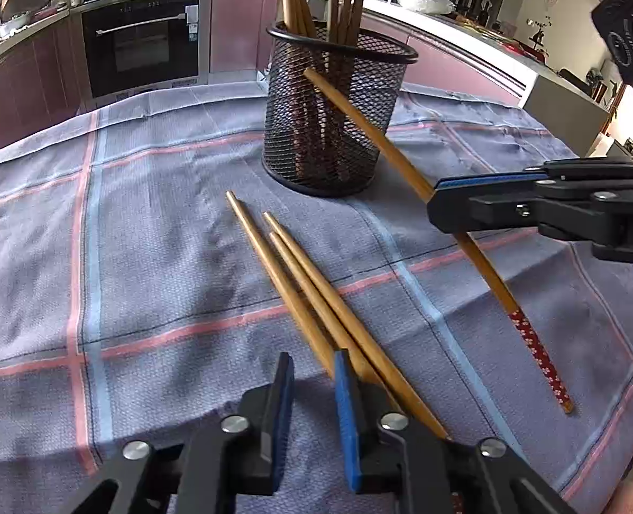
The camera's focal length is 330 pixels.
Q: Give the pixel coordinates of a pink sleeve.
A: I can't find the pink sleeve in this picture.
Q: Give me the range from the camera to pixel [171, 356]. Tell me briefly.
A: 12.4 centimeters or so.
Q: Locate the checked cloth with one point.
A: [152, 265]
